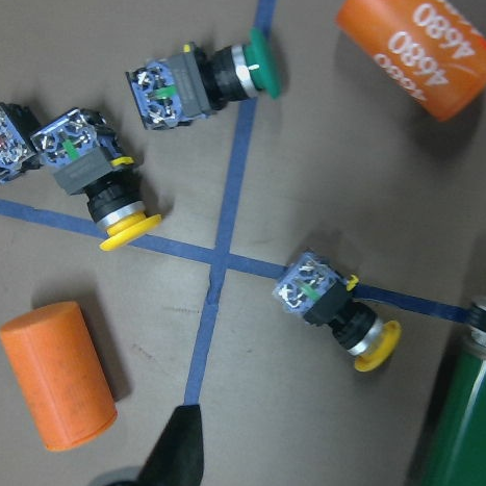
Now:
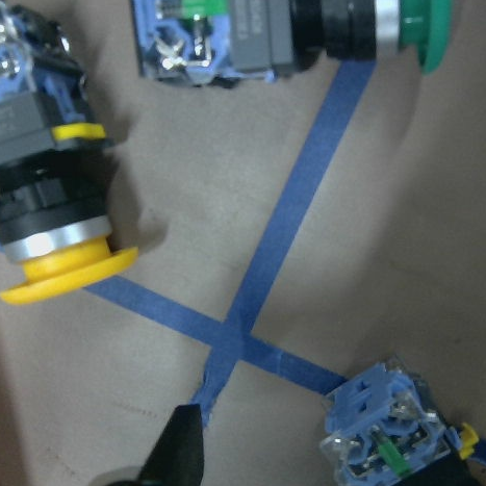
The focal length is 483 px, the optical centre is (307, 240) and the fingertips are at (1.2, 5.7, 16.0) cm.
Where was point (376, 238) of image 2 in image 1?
[280, 186]
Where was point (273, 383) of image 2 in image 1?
[248, 278]
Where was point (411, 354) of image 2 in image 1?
[317, 245]
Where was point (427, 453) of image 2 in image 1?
[325, 285]
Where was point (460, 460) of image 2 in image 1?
[347, 291]
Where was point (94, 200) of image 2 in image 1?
[134, 193]
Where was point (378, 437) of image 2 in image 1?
[299, 282]
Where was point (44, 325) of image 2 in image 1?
[119, 271]
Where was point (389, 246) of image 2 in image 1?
[287, 188]
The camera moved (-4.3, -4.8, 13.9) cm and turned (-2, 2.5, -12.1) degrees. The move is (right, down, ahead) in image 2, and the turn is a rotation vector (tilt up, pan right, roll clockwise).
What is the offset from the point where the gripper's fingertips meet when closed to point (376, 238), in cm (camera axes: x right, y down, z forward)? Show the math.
Match in image 1: (280, 186)
Lens distortion: small
Without the rotation = (280, 186) rotated by (2, -2.5, 12.1) degrees = (273, 162)
Disparity in x = 273 − 376 = -103 px
Pixels from centre = 273 − 307 = -34 px
Depth = (focal length × move right − pixels from centre × move ahead) ÷ disparity = (483 × (-4.3) − (-34) × 13.9) ÷ (-103) = (-2076.9 − (-472.6)) ÷ (-103) = -1604.3 ÷ (-103) = 15.6 cm
Right of the camera = (x − centre x) × depth ÷ focal length = (376 − 307) × 15.6 ÷ 483 = 2.2 cm
Down from the camera = (y − centre y) × depth ÷ focal length = (238 − 240) × 15.6 ÷ 483 = -0.1 cm
Offset = (right, down, depth) − fingertips = (2.2, -0.1, 15.6) − (1.2, 5.7, 16.0) = (1.0, -5.8, -0.4) cm
Between the fingers? no
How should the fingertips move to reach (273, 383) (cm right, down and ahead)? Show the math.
Match in image 1: (248, 278)
Lens distortion: small
Without the rotation = (248, 278) rotated by (2, -2.5, 12.1) degrees = (222, 246)
Disparity in y = 246 − 383 = -137 px
Pixels from centre = 246 − 240 = 6 px
Depth = (focal length × move down − pixels from centre × move ahead) ÷ disparity = (483 × (-4.8) − 6 × 13.9) ÷ (-137) = (-2318.4 − 83.4) ÷ (-137) = -2401.8 ÷ (-137) = 17.5 cm
Right of the camera = (x − centre x) × depth ÷ focal length = (273 − 307) × 17.5 ÷ 483 = -1.2 cm
Down from the camera = (y − centre y) × depth ÷ focal length = (383 − 240) × 17.5 ÷ 483 = 5.2 cm
Offset = (right, down, depth) − fingertips = (-1.2, 5.2, 17.5) − (1.2, 5.7, 16.0) = (-2.4, -0.5, 1.5) cm
Between the fingers? no
